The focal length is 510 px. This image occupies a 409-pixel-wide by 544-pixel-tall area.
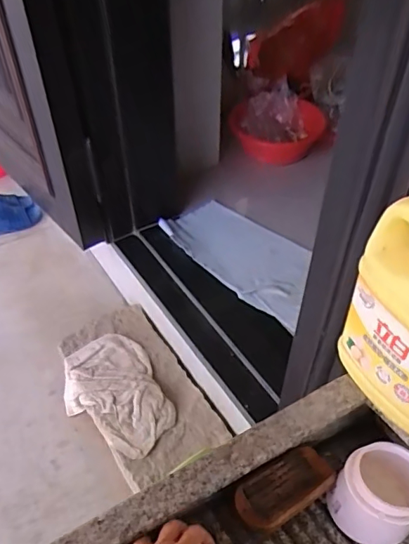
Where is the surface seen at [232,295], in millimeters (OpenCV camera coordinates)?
(76, 71, 1377)

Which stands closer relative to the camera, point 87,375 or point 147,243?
point 87,375

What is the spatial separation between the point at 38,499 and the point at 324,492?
90.2 centimetres

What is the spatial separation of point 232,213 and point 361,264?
3.592 ft

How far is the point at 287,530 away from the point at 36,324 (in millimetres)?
1294

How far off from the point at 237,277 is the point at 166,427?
17.93 inches

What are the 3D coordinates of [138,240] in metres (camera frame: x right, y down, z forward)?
(-0.195, -0.080, 1.557)

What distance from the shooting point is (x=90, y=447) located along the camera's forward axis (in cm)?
127.8

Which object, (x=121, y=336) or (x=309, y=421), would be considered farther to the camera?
(x=121, y=336)

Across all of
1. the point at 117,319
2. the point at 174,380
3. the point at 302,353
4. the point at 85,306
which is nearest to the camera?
the point at 302,353

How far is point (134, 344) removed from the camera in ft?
4.716

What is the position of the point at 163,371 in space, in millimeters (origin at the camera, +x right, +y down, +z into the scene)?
(-114, 282, 1389)

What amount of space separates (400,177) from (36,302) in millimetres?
1454

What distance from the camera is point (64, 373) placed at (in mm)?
1442

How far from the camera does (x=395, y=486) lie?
0.566 meters

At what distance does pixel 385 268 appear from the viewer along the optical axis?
18.59 inches

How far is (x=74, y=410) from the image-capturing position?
135.5cm

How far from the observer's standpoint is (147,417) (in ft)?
4.083

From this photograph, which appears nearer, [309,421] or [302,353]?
[309,421]

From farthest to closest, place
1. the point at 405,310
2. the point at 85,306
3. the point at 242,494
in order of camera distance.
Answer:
the point at 85,306 → the point at 242,494 → the point at 405,310

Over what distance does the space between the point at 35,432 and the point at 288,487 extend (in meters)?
0.988

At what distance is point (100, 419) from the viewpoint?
1.258m

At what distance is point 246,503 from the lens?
0.514 meters
